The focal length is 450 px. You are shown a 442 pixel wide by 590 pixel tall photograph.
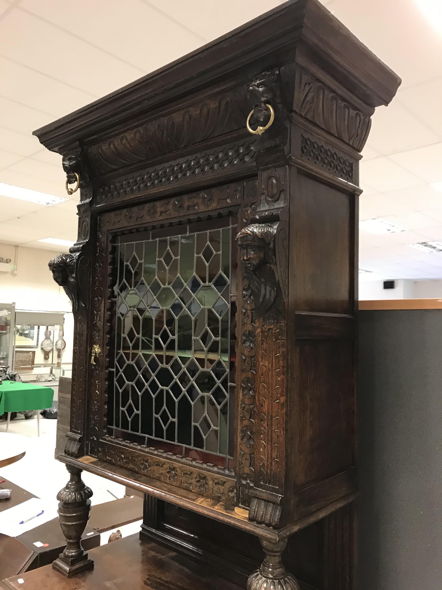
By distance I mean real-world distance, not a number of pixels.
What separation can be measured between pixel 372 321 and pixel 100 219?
904 millimetres

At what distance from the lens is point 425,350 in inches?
46.6

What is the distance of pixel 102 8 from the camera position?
6.50ft

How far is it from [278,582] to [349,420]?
1.34ft

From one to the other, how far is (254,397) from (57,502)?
3.23 meters

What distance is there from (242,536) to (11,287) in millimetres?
7753

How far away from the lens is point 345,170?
1.17 meters

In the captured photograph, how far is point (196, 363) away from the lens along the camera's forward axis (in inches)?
46.1

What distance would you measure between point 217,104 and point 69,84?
78.3 inches

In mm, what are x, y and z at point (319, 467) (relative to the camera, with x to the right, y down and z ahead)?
(228, 398, 1042)

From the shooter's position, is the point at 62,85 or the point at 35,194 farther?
the point at 35,194

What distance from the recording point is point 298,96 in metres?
0.96

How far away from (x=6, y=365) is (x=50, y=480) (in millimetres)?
3262

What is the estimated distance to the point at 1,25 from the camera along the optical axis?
7.04 feet

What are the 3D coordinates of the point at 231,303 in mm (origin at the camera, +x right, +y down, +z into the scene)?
(25, 20, 1097)

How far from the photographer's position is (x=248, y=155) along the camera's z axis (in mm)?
1083

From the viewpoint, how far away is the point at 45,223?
631 cm

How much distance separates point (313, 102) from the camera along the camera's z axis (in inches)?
39.7

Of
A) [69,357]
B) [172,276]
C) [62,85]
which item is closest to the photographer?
[172,276]

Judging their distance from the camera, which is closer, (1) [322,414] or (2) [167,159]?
(1) [322,414]

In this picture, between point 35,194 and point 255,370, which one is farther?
point 35,194

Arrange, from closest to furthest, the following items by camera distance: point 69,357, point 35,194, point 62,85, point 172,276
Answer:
point 172,276
point 62,85
point 35,194
point 69,357

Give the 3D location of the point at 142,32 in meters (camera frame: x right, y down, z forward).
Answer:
(-0.37, -1.25, 2.15)
